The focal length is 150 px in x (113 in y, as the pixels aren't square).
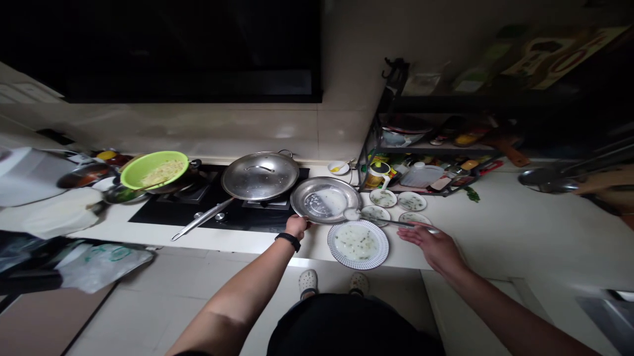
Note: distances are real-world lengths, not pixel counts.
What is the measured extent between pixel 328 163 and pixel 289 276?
1.24 meters

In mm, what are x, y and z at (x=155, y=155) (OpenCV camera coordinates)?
(-708, -137, 673)

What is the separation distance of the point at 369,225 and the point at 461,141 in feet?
1.60

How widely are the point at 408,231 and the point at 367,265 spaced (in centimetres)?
21.5

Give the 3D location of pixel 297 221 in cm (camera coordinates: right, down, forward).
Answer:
(-5.6, 18.1, 48.8)

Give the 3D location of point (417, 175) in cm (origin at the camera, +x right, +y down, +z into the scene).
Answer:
(44.0, -1.4, 65.6)

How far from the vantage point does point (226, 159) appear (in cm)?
100.0

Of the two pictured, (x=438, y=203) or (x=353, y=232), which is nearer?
(x=353, y=232)

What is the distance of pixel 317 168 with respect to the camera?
842 mm

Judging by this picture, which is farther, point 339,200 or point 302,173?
point 302,173

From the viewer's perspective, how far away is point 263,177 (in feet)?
2.02

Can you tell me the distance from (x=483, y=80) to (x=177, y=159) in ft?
3.77

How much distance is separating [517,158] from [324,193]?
2.054 ft

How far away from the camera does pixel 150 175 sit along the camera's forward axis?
717 mm

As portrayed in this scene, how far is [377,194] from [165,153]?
39.28 inches

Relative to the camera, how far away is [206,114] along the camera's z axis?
930 millimetres

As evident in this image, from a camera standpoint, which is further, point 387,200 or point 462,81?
point 387,200

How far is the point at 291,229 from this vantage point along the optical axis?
44.7cm

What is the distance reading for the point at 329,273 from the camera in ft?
3.82

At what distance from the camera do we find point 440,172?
2.085 ft

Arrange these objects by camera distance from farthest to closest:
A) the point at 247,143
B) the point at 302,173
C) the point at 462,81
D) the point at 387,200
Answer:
the point at 247,143
the point at 302,173
the point at 387,200
the point at 462,81

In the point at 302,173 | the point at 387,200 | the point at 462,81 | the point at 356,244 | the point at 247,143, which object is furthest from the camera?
the point at 247,143

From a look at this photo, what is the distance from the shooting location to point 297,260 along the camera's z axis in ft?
4.20
